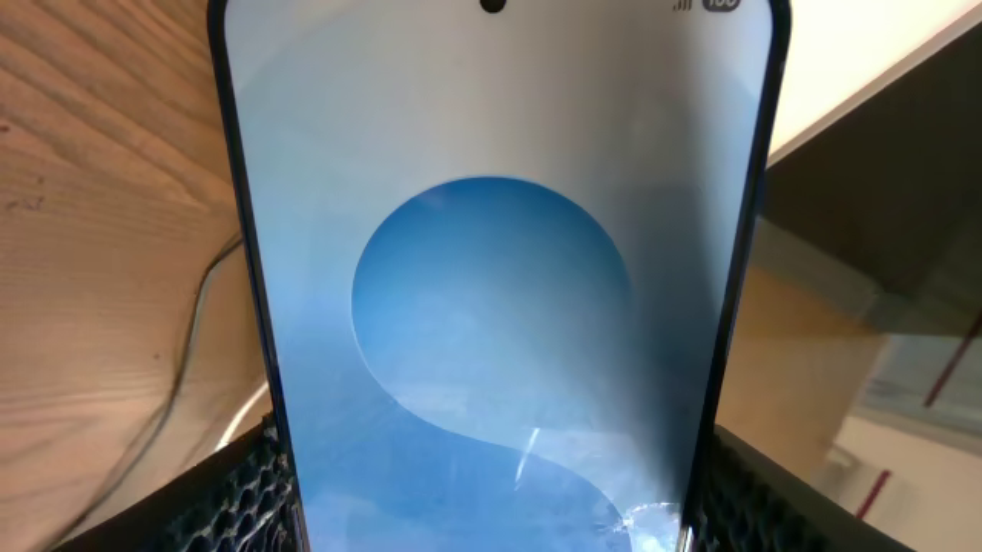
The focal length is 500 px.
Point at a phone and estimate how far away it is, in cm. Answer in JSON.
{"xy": [499, 152], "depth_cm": 7.2}
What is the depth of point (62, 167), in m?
0.24
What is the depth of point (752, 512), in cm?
7.6
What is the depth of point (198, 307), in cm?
39.8
